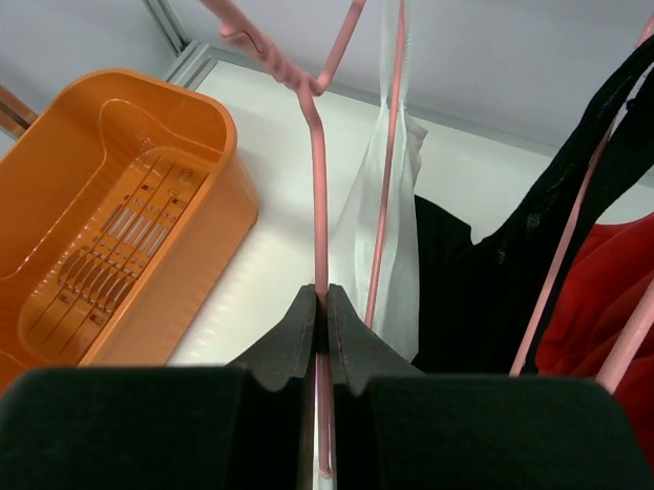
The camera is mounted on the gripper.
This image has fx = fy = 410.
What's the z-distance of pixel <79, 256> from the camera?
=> The depth is 58.7 cm.
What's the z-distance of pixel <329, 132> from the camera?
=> The depth is 63.7 cm.
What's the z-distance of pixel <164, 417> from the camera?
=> The depth is 3.2 cm.
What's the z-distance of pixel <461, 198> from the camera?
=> The depth is 55.6 cm.
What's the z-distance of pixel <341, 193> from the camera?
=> The depth is 58.8 cm.
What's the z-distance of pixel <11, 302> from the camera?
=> The depth is 54.7 cm.
